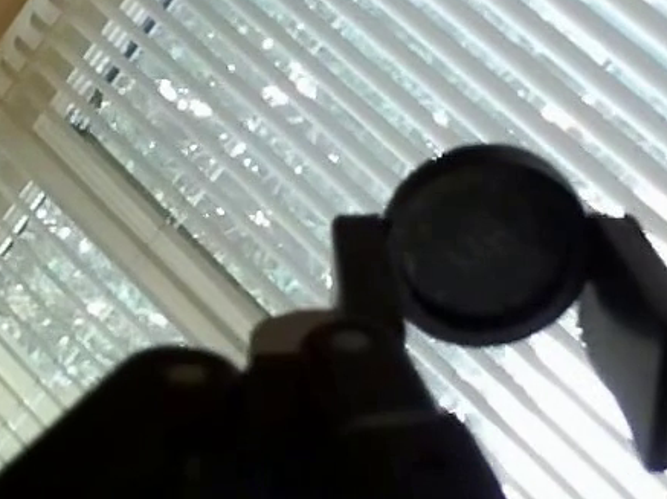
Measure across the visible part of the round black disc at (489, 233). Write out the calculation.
True size: about 3.0 cm
Opposite edges: (470, 147), (513, 341)
Size in the image = sqrt((513 - 470)^2 + (341 - 147)^2) = 199 px
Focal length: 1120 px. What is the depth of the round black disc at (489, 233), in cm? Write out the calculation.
Depth = focal length * true size / size in the image = 1120 * 3.0 / 199 = 16.9 cm
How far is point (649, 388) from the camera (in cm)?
13.9
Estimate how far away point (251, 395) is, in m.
0.124
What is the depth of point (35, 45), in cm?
78.3
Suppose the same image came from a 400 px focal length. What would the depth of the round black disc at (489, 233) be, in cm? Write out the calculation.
Depth = focal length * true size / size in the image = 400 * 3.0 / 199 = 6.0 cm
